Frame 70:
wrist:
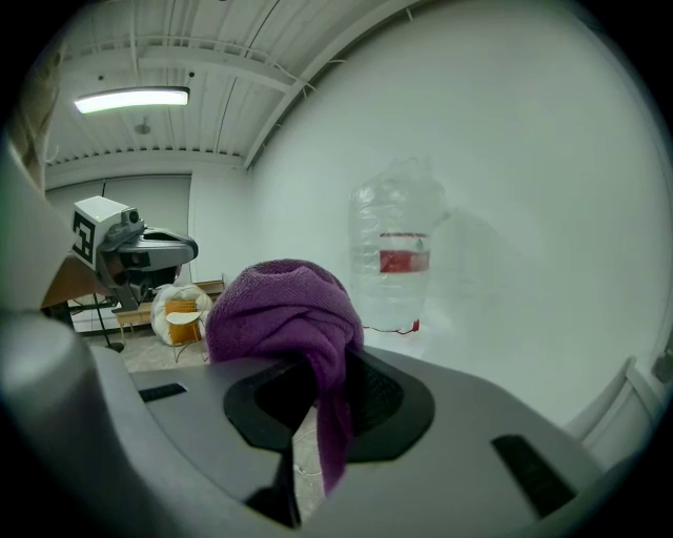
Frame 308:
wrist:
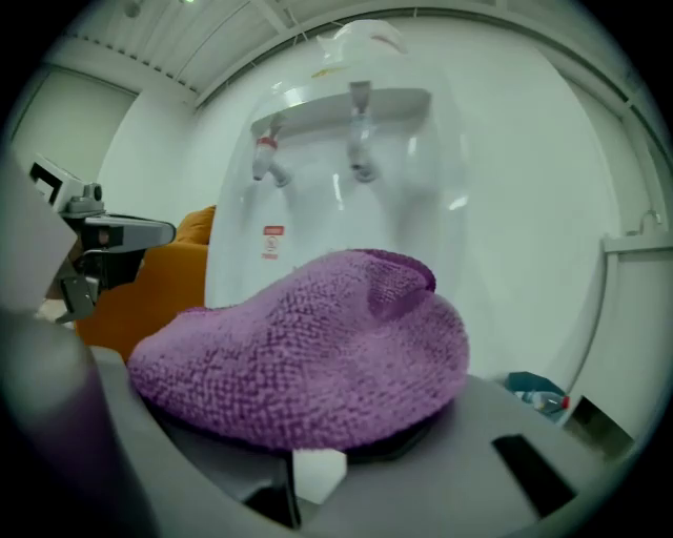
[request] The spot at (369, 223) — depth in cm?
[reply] It's about 15.7 cm away.
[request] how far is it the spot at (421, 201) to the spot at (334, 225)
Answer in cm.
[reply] Straight line: 9.2 cm.
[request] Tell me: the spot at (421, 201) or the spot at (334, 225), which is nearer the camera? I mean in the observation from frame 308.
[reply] Going with the spot at (421, 201).
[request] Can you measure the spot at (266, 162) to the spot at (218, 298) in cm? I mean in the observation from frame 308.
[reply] Roughly 21.1 cm.
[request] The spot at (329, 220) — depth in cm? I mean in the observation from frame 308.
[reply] 17.0 cm.
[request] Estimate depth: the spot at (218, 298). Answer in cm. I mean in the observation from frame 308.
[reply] Maybe 21.5 cm.
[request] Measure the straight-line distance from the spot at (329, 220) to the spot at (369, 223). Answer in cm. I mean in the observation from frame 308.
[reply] Roughly 4.4 cm.
